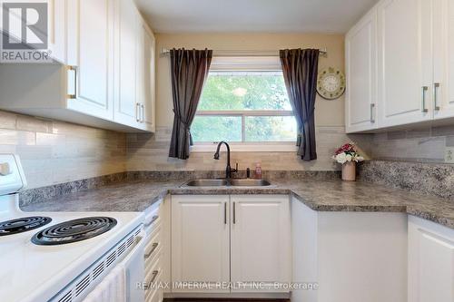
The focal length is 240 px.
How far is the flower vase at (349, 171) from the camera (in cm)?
217.2
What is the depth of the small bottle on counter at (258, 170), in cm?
227.0
